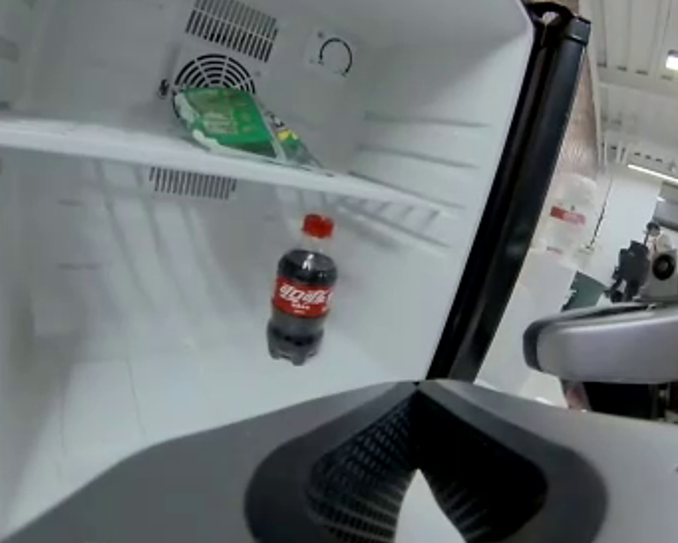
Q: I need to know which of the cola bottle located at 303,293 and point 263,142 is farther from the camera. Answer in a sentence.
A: Between the cola bottle located at 303,293 and point 263,142, the object deeper in the scene is the cola bottle located at 303,293.
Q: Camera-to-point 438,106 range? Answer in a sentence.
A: From the lens, point 438,106 is about 10.1 in away.
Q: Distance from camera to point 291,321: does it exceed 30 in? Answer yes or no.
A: no
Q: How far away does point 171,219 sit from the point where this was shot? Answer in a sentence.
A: Seen from the camera, point 171,219 lies at a depth of 11.3 in.
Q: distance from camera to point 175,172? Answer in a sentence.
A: Point 175,172 appears at a camera distance of 10.6 in.
